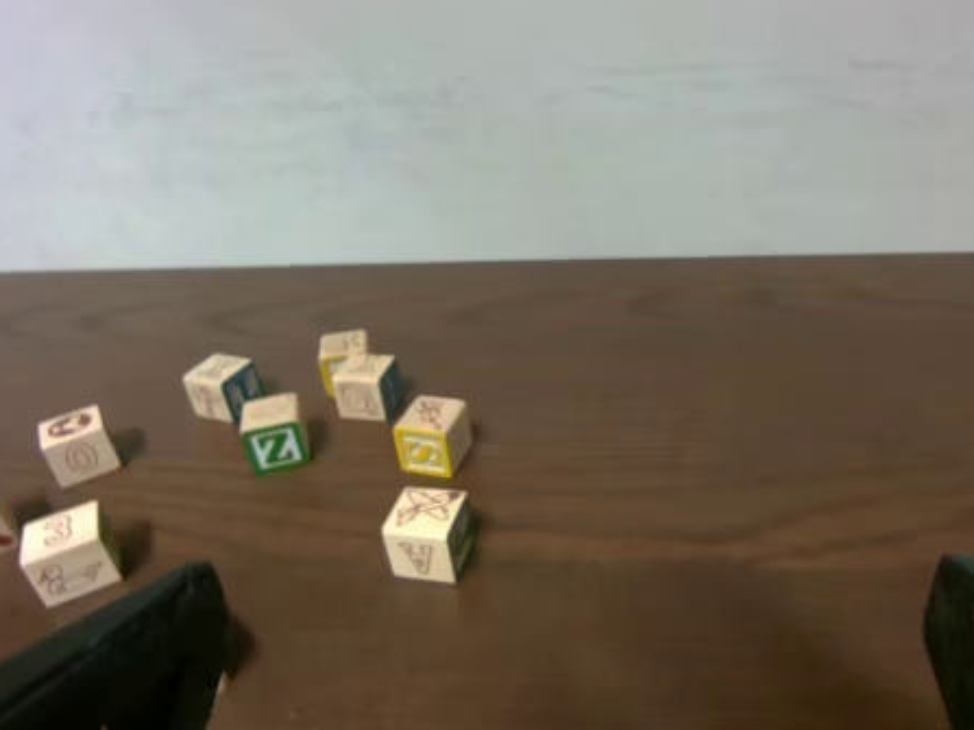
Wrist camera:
If the gripper is at the image centre, which way, right or left, must it move in the image to get away from the green-marked cube at (271, 426)?
right
With a barrier placed midway between the wooden block at (72, 567) and the green-marked cube at (271, 426), which side of it in the image, left or right, would the arm reach to grab the wooden block at (72, 567)?
left
Which way should I slide the picture under the crop box to centre the wooden block at (72, 567), right or left?
right
